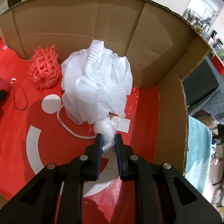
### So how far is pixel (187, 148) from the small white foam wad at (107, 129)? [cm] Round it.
around 9 centimetres

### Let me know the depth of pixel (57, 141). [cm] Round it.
around 12 centimetres

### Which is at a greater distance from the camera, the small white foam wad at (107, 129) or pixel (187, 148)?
the small white foam wad at (107, 129)

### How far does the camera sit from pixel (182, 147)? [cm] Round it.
around 8 centimetres

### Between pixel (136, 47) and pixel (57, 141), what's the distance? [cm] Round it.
around 16 centimetres

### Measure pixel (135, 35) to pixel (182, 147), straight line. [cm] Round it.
around 13 centimetres

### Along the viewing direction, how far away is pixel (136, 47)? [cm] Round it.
around 11 centimetres

